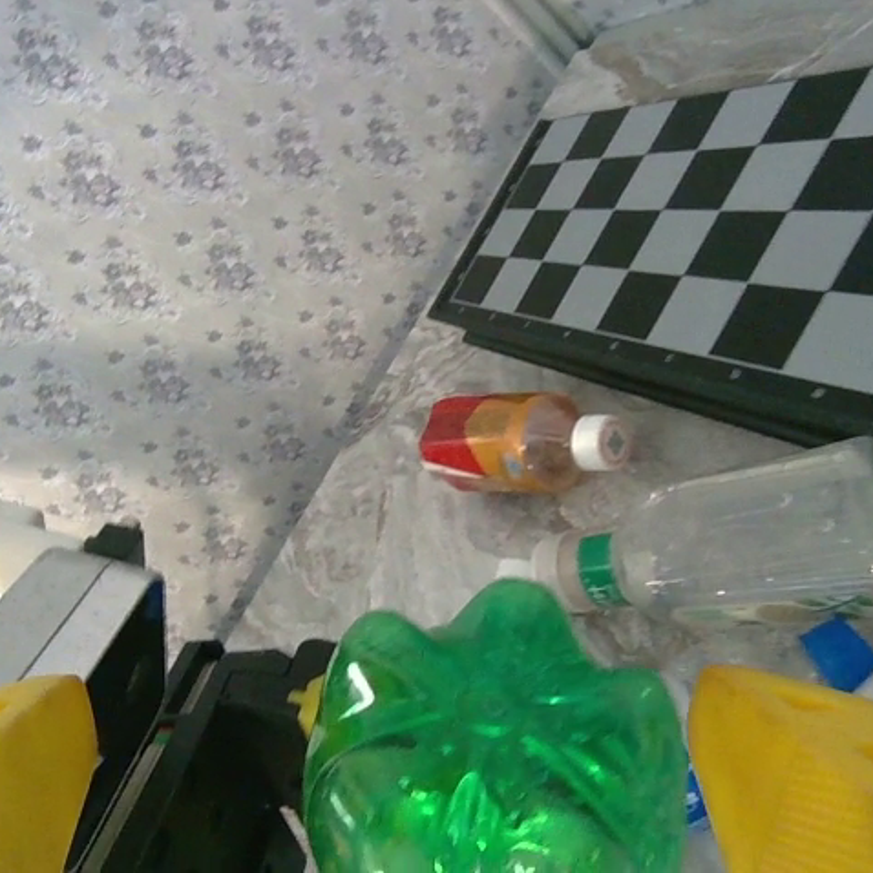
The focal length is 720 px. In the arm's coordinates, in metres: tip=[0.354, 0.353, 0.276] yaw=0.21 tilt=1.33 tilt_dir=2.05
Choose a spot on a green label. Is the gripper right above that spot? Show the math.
Green label: pixel (599, 570)
Where the gripper would land: right of the picture
Gap right in the picture ~ -0.073 m
Gap up in the picture ~ 0.144 m
Picture right, in the arm's axes = (cos(yaw), sin(yaw)) = (cos(0.21), sin(0.21)) = (0.978, 0.208)
Picture up, in the arm's axes = (-sin(yaw), cos(yaw)) = (-0.208, 0.978)
Move = gap right * picture right + gap up * picture up = -0.073 * (0.978, 0.208) + 0.144 * (-0.208, 0.978) = (-0.101, 0.126) m
New position = tip + move = (0.354, 0.353) + (-0.101, 0.126) = (0.253, 0.479) m
Distance to move = sqrt((-0.101)**2 + 0.126**2) = 0.161 m
Lined up (within 0.02 m)? 0.161 >= 0.02, so no
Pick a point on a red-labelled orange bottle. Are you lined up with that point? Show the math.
Red-labelled orange bottle: pixel (510, 441)
Where the gripper would land: right of the picture
Gap right in the picture ~ -0.100 m
Gap up in the picture ~ 0.238 m
Picture right, in the arm's axes = (cos(yaw), sin(yaw)) = (cos(0.21), sin(0.21)) = (0.978, 0.208)
Picture up, in the arm's axes = (-sin(yaw), cos(yaw)) = (-0.208, 0.978)
Move = gap right * picture right + gap up * picture up = -0.100 * (0.978, 0.208) + 0.238 * (-0.208, 0.978) = (-0.147, 0.212) m
New position = tip + move = (0.354, 0.353) + (-0.147, 0.212) = (0.207, 0.565) m
Distance to move = sqrt((-0.147)**2 + 0.212**2) = 0.258 m
Lined up (within 0.02 m)? 0.258 >= 0.02, so no
